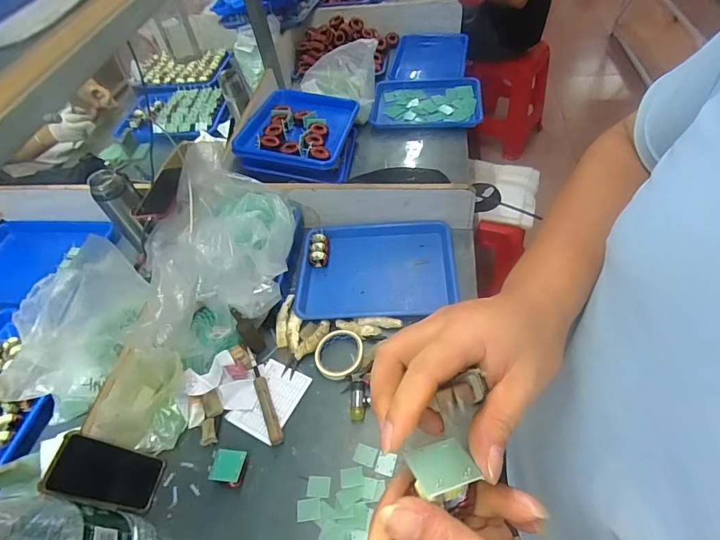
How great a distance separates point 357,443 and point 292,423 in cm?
12.1

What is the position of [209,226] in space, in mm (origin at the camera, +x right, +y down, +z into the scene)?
(-287, -84, 796)

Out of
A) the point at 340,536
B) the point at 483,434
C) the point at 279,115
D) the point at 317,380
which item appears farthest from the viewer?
the point at 279,115

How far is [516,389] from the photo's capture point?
0.799 ft

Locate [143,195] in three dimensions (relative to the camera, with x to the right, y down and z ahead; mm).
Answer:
(-505, -174, 979)

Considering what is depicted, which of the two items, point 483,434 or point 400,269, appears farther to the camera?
point 400,269

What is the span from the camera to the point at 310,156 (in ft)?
3.182

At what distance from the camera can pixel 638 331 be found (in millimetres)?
237

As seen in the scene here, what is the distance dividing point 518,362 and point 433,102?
1.213m

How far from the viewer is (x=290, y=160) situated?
38.34 inches

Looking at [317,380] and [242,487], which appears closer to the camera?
[242,487]

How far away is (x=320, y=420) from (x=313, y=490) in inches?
4.34

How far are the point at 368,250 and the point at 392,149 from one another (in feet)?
1.437

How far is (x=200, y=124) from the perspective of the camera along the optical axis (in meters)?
1.304

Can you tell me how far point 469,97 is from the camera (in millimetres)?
1270

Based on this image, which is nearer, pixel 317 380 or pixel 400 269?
pixel 317 380

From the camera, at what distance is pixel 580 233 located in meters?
0.321

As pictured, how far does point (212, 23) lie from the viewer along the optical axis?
1.520 meters

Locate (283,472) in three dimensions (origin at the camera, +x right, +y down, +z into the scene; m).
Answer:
(-0.124, 0.332, 0.677)

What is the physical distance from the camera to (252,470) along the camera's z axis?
687 millimetres

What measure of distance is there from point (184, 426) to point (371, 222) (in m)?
0.565

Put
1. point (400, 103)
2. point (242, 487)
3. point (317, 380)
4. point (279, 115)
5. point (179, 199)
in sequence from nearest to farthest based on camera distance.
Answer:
point (242, 487)
point (317, 380)
point (179, 199)
point (279, 115)
point (400, 103)

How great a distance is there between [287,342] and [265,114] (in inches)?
25.13
